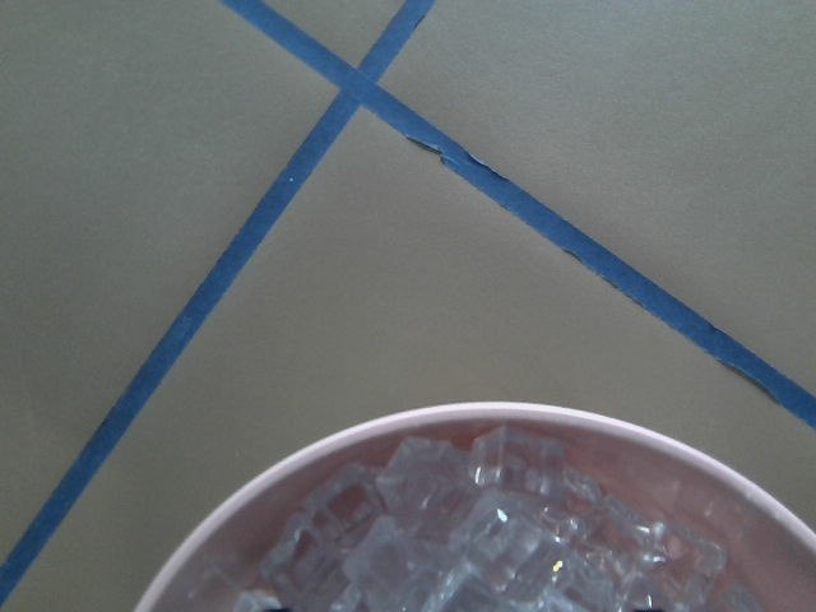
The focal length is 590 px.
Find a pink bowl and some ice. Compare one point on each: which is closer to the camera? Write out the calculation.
Pink bowl: pixel (690, 487), depth ~ 15.9 cm
Ice: pixel (511, 459), depth ~ 18.0 cm
Depths: 15.9 < 18.0
Closer to the camera: pink bowl
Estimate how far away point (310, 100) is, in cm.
24.1
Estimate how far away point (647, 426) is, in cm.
23.1
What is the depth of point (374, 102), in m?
0.240
